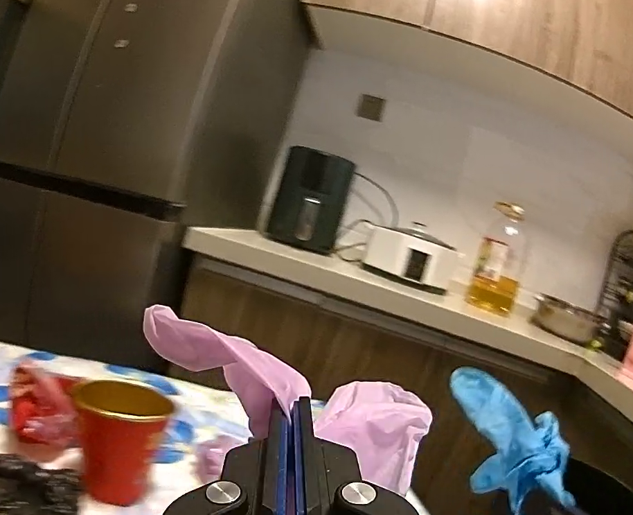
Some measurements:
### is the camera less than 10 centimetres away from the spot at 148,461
No

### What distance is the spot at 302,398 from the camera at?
Around 12.1 centimetres

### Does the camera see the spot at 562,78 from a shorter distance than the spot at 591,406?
No

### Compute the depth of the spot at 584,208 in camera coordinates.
Around 135.1 centimetres

